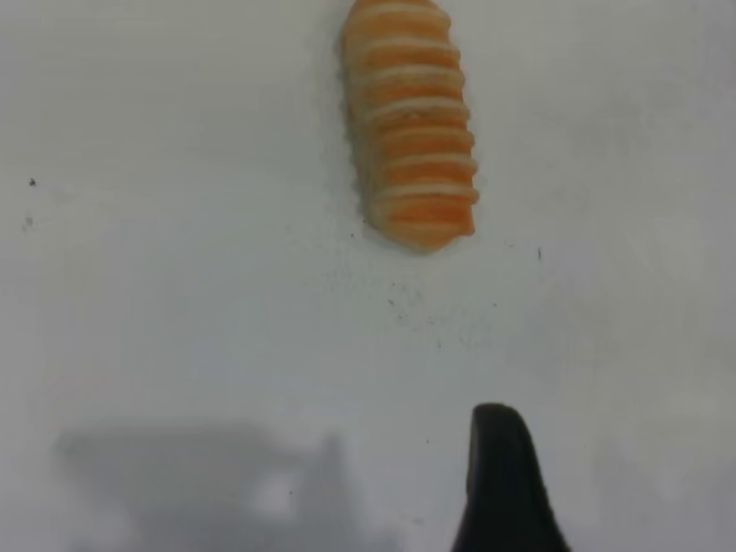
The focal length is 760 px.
Give me the depth of the spot at [590, 384]. Around 423 millimeters.
How far is the spot at [381, 479] from me, looking through this camera? Around 388 millimeters.
In three-dimensional space, how far apart are the spot at [610, 119] and the spot at [381, 479]? Around 255 millimeters.
